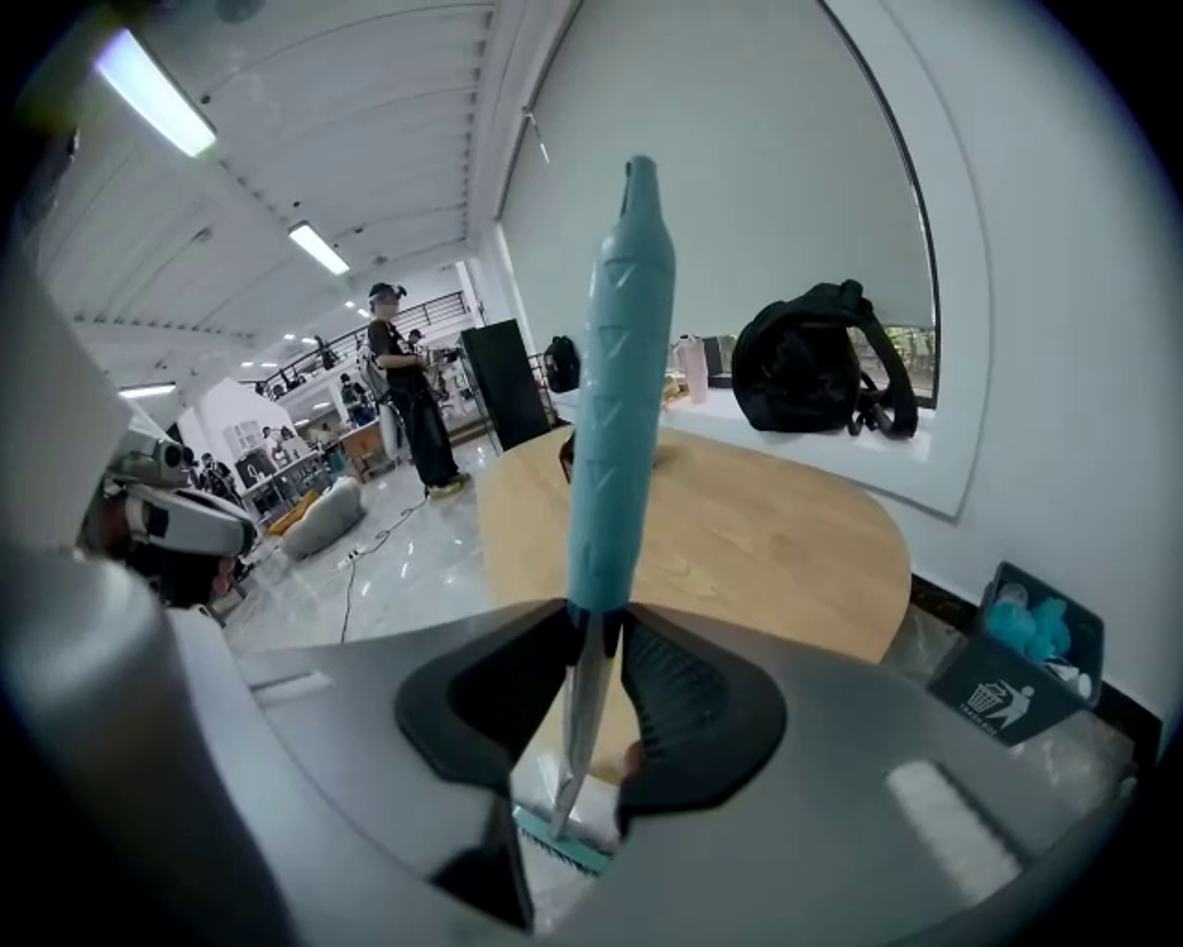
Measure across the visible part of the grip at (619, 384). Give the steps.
Real size ~ 2.3 cm
Endpoints: (580, 379), (663, 390)
Apparent size = sqrt((663 - 580)**2 + (390 - 379)**2) = 84 px
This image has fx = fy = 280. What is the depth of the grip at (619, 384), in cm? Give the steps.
Distance from the camera = focal length * real size / apparent size = 280 * 2.3 / 84 = 7.7 cm
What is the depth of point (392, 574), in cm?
122.0
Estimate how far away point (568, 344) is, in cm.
229.1
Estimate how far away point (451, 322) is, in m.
4.77
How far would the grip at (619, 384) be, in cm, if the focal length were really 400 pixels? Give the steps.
Distance from the camera = focal length * real size / apparent size = 400 * 2.3 / 84 = 11.0 cm
